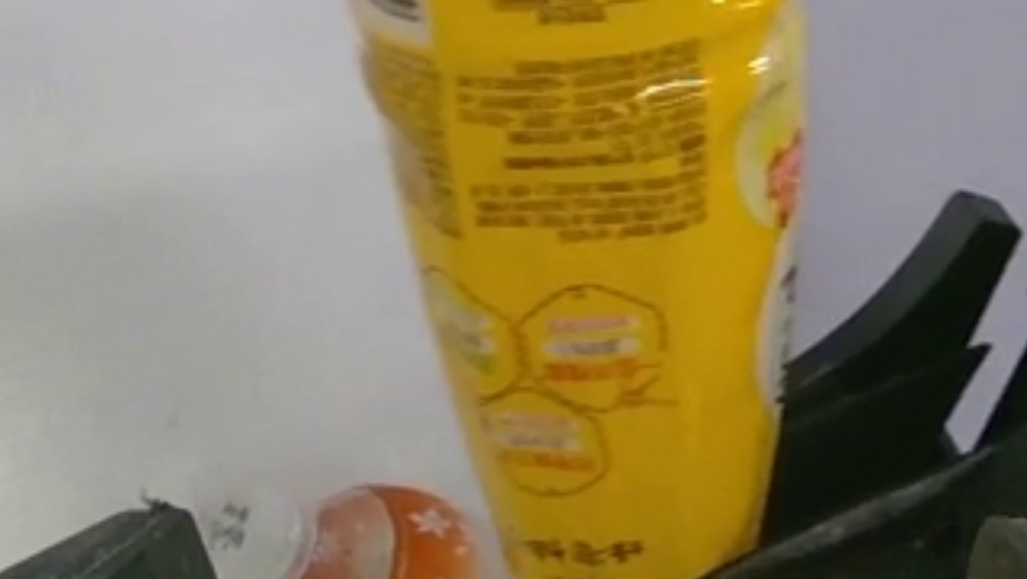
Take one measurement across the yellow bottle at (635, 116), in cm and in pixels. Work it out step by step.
True size ~ 5.9 cm
Edges: (384, 121), (800, 113)
Size in pixels = sqrt((800 - 384)**2 + (121 - 113)**2) = 416 px
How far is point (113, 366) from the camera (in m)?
0.451
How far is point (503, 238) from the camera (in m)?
0.197
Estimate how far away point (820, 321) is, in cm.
81.3
